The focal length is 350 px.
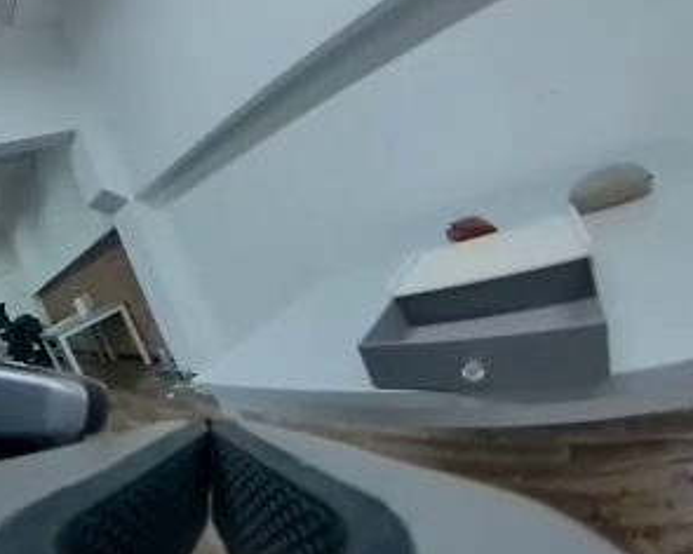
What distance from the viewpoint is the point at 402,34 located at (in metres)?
1.125

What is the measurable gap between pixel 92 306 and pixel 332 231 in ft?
11.067

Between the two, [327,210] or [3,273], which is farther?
[3,273]

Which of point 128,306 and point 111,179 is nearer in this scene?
point 111,179

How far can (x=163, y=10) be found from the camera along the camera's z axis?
1296mm

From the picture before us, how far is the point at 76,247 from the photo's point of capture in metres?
3.014

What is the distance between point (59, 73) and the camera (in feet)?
5.445

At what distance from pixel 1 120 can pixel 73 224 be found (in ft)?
5.628

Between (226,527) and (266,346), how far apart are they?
0.568 metres

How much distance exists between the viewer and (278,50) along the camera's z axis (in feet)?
3.929

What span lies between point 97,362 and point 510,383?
14.957 ft

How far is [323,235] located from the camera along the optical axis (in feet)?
5.297

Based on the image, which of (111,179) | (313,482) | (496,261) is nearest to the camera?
(313,482)

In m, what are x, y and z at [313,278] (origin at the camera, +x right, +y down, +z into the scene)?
(-0.155, 0.007, 1.743)

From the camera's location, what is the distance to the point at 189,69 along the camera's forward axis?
1396 millimetres

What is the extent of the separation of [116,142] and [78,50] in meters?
0.783

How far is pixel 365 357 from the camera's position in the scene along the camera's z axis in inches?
15.52

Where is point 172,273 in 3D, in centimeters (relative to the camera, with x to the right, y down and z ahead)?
(-114.9, -1.0, 218.1)

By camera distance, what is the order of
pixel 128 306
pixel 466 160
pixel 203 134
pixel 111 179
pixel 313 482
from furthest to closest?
pixel 128 306
pixel 111 179
pixel 203 134
pixel 466 160
pixel 313 482

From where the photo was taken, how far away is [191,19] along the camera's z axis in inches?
49.93

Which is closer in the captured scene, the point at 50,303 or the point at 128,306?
the point at 128,306

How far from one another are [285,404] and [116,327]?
11.959 ft

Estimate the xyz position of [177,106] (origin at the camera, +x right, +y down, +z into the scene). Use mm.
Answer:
(-810, -877, 1524)
